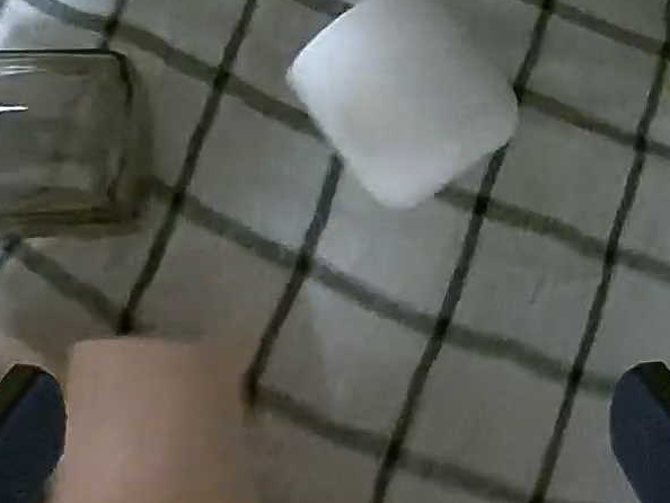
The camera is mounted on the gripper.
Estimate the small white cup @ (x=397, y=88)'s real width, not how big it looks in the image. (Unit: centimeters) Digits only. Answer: 6.1
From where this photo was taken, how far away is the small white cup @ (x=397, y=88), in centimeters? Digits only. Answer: 22.7
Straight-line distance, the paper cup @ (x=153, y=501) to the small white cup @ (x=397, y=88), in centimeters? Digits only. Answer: 14.9
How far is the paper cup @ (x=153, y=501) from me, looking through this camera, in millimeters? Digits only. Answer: 178
